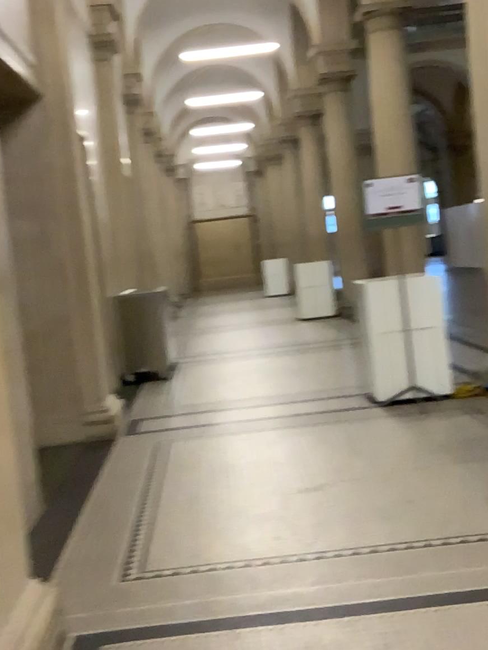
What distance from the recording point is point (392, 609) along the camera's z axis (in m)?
3.36

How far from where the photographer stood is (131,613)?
11.6 feet

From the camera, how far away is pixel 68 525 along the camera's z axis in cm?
478

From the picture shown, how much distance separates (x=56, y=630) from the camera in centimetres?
347

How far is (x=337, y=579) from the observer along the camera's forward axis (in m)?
3.69
